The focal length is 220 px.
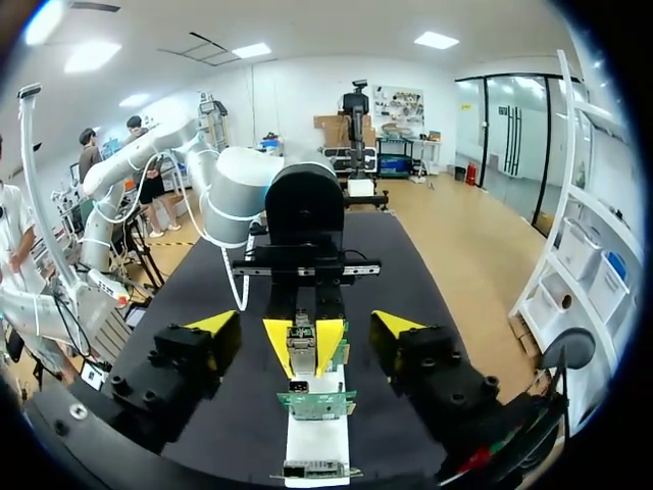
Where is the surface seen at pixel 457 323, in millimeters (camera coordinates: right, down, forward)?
(901, 528, 1047)

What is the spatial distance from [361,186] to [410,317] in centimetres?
214.5

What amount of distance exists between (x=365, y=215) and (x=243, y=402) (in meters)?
0.65

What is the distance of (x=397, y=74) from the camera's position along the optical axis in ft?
9.81

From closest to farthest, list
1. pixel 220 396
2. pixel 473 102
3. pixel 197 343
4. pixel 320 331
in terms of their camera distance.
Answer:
pixel 197 343 → pixel 320 331 → pixel 220 396 → pixel 473 102

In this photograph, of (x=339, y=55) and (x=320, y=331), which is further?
(x=339, y=55)

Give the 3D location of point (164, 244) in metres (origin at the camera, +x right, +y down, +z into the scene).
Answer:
(-1.870, 0.076, 2.254)

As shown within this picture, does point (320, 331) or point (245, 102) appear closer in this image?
point (320, 331)

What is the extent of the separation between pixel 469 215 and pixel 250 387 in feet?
9.56

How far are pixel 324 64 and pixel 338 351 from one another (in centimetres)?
429.6

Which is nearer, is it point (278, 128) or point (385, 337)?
point (385, 337)

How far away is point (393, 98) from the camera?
3.25 meters

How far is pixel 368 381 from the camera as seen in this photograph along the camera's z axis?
26.3 centimetres

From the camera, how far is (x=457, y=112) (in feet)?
10.62

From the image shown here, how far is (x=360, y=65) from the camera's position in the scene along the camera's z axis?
116.62 inches

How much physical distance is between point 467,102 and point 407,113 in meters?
1.45

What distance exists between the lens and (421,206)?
251.9 centimetres

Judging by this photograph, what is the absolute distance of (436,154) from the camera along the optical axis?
147.81 inches

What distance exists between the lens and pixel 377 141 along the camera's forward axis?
3569mm

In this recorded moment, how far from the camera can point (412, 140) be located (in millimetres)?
3468

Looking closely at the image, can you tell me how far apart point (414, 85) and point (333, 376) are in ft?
15.36

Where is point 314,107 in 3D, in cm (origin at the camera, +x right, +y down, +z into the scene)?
(2.9, -238.1, 340.7)

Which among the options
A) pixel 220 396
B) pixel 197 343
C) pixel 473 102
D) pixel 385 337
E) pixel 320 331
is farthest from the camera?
pixel 473 102
